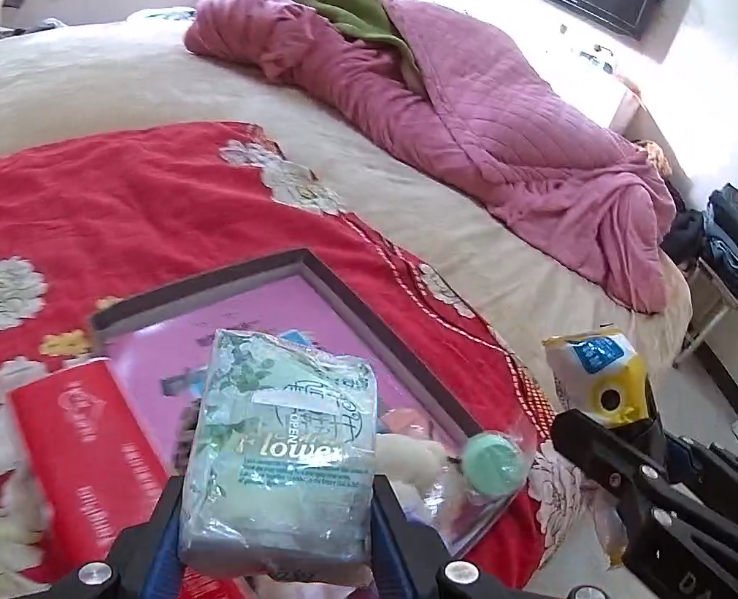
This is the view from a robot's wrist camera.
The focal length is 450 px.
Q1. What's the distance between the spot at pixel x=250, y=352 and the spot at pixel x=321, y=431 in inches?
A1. distance from the spot at pixel x=250, y=352 to the spot at pixel x=321, y=431 is roughly 1.3 inches

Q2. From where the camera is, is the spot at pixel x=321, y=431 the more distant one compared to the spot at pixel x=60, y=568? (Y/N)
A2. N.

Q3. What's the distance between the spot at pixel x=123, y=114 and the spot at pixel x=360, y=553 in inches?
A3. The distance from the spot at pixel x=123, y=114 to the spot at pixel x=360, y=553 is 31.0 inches.

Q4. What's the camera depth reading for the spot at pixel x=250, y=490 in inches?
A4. The camera is separated from the spot at pixel x=250, y=490 by 3.7 inches.

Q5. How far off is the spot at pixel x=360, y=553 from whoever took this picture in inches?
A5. The distance between the lens and the spot at pixel x=360, y=553 is 3.6 inches.

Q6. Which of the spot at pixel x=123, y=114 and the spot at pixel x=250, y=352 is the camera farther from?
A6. Out of the spot at pixel x=123, y=114 and the spot at pixel x=250, y=352, the one further from the camera is the spot at pixel x=123, y=114.

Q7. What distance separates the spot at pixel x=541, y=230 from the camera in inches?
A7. The camera sees the spot at pixel x=541, y=230 at a depth of 28.5 inches.

